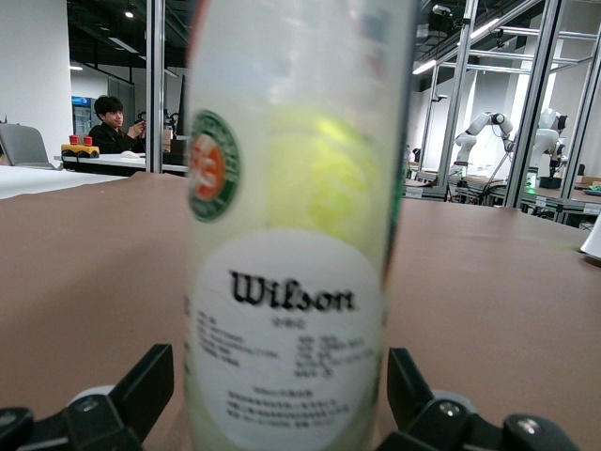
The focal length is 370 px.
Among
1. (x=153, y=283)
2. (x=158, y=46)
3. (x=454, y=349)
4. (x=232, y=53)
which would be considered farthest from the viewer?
(x=158, y=46)

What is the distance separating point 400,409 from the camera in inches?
5.08

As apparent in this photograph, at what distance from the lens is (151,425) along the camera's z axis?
0.13m

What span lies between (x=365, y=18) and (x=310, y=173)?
0.138ft

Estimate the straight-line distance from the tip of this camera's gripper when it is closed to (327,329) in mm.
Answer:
74

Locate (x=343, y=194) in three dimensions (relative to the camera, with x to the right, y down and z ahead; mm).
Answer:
(11, -9, 97)

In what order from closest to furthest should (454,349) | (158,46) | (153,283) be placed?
(454,349), (153,283), (158,46)

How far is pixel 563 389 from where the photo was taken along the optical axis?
220mm

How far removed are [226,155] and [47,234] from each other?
1.471ft

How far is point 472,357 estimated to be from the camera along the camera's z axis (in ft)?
0.82

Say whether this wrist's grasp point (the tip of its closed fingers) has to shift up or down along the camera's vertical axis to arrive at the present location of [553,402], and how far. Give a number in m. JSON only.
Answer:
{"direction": "down", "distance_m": 0.037}

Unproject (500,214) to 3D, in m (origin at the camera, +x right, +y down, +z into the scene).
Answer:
(0.559, -0.042, 1.023)

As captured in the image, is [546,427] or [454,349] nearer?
[546,427]

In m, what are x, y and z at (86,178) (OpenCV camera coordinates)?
(-0.631, -0.151, 1.054)

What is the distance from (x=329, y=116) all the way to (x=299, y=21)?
24 millimetres

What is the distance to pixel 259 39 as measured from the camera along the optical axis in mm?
89

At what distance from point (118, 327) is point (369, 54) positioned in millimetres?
233

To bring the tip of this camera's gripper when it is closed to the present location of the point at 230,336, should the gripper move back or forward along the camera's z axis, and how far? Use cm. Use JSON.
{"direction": "back", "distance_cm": 6.2}

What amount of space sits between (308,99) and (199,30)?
0.116 feet

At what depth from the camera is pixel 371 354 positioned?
11.2cm

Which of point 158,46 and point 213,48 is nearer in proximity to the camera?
point 213,48

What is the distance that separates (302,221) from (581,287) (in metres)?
0.47

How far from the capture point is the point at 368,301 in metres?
0.11

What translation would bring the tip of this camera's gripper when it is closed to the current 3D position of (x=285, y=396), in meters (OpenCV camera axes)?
(0.005, -0.015, -0.062)

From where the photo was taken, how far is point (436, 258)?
497 millimetres

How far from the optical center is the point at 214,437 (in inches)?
4.29
